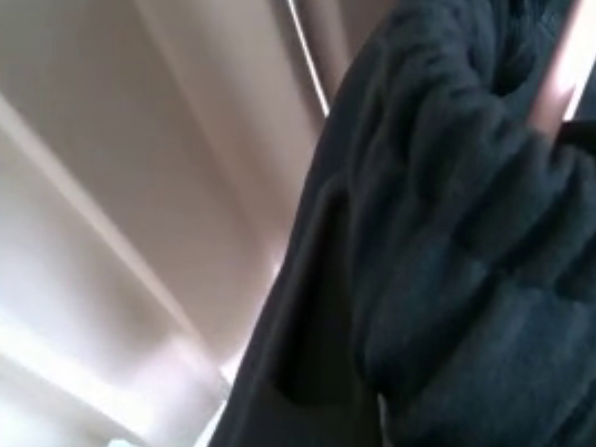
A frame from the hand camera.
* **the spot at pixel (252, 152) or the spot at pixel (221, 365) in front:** The spot at pixel (252, 152)
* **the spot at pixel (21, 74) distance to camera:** 56.5 cm
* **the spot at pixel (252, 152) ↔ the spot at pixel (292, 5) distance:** 16.8 cm
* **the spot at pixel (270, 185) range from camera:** 72.2 cm
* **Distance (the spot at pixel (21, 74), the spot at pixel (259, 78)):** 18.2 cm
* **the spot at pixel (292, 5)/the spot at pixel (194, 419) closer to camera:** The spot at pixel (292, 5)
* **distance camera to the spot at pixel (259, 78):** 60.3 cm
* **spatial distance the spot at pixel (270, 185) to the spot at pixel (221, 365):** 38.1 cm
